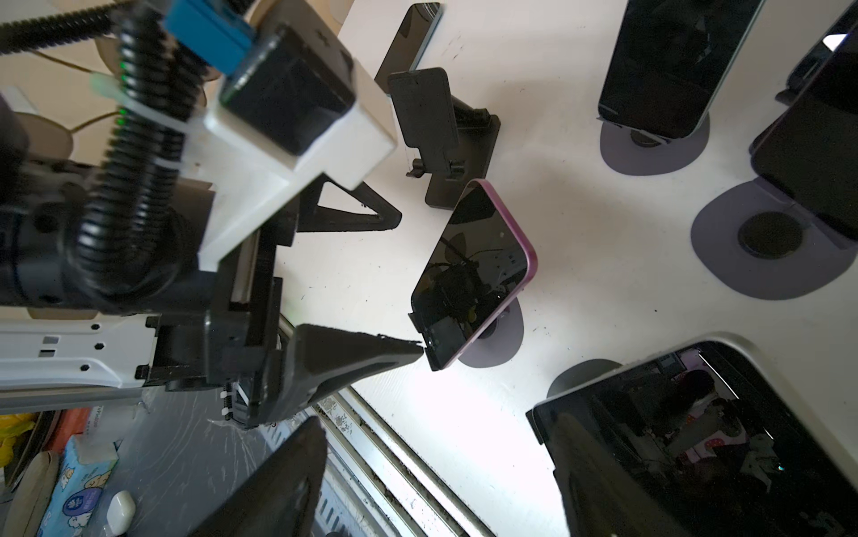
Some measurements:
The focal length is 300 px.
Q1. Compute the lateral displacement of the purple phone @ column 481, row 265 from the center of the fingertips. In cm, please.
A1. 3 cm right, roughly.

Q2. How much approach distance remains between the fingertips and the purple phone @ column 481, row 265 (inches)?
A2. 4 in in the pointing direction.

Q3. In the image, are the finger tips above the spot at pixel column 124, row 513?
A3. Yep.

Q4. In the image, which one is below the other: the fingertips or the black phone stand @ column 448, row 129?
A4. The fingertips appear below the black phone stand @ column 448, row 129 in the image.

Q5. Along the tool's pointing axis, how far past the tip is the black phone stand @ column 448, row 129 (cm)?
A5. About 25 cm, forward only.

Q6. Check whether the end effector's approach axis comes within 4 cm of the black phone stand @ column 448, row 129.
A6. Nope.

